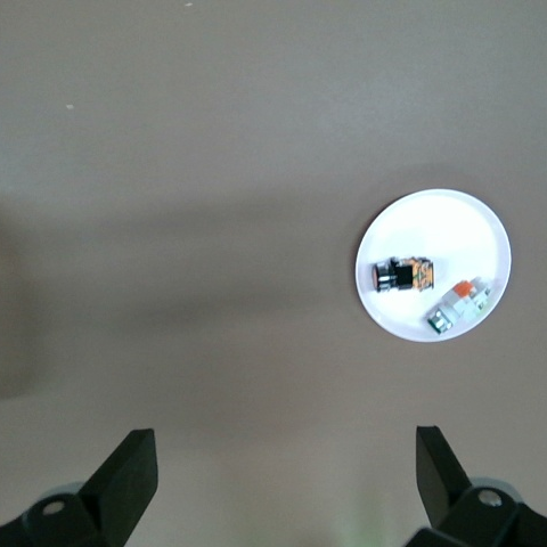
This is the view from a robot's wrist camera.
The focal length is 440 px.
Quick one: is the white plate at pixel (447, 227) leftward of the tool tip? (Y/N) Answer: N
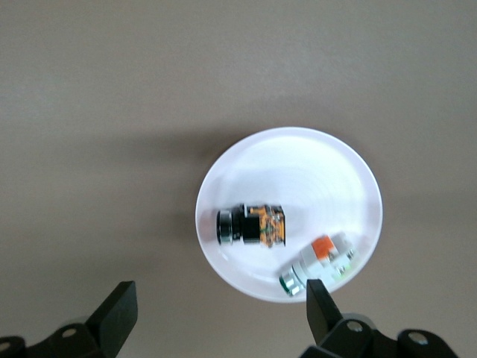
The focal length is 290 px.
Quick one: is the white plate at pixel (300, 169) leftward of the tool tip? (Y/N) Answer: N
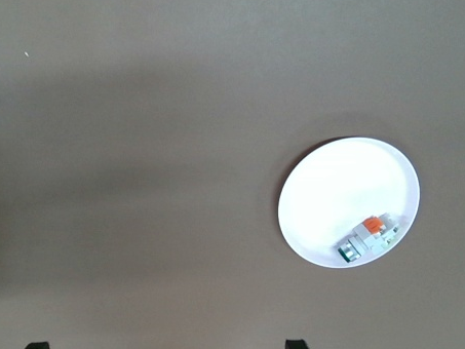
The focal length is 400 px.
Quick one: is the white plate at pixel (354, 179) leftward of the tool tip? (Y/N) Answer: N
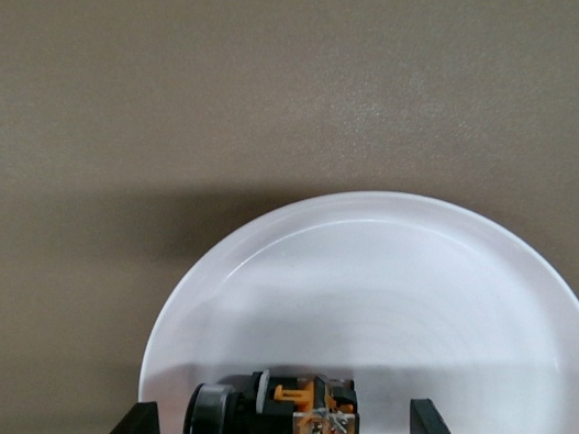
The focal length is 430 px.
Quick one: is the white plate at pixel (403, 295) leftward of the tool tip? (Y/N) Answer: N
